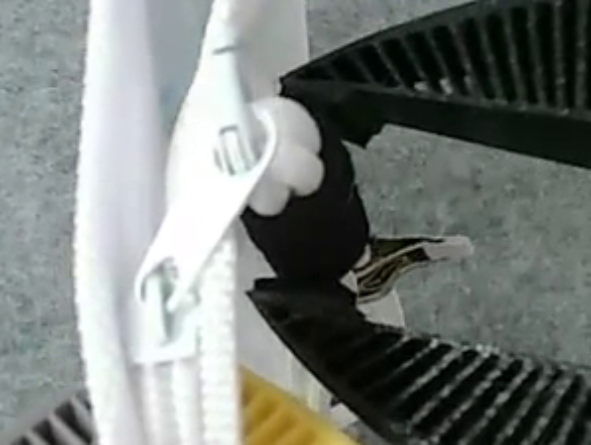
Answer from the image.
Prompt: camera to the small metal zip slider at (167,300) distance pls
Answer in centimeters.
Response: It's about 10.4cm away.

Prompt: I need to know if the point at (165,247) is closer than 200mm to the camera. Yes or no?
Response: yes

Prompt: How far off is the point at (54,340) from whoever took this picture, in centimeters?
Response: That's 33.8cm.

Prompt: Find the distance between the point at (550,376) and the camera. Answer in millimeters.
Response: Its depth is about 120mm.

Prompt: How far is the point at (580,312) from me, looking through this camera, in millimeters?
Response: 357mm from the camera.

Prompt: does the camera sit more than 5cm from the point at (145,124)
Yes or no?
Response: yes

